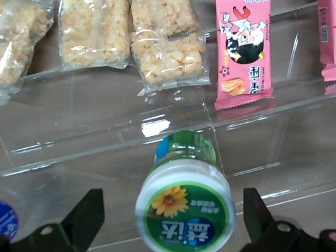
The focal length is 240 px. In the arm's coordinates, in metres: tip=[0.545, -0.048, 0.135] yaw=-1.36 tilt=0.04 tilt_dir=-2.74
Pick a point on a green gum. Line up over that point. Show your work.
Green gum: at (185, 205)
Where the gripper would land: (175, 191)
Gap right in the image ~ 0.007 m
Gap up in the image ~ 0.007 m, ignoring height (the point only appears below the landing spot because of the viewpoint)
Image right, in the arm's axes = (cos(yaw), sin(yaw)) = (cos(-1.36), sin(-1.36)) = (0.209, -0.978)
Image up, in the arm's axes = (-sin(yaw), cos(yaw)) = (0.978, 0.209)
Move = gap right * image right + gap up * image up = 0.007 * (0.209, -0.978) + 0.007 * (0.978, 0.209) = (0.008, -0.005) m
New position = tip + move = (0.545, -0.048) + (0.008, -0.005) = (0.553, -0.053) m
Length of the move = sqrt(0.008**2 + (-0.005)**2) = 0.009 m
Already lined up (within 0.02 m)? 0.009 < 0.02, so yes
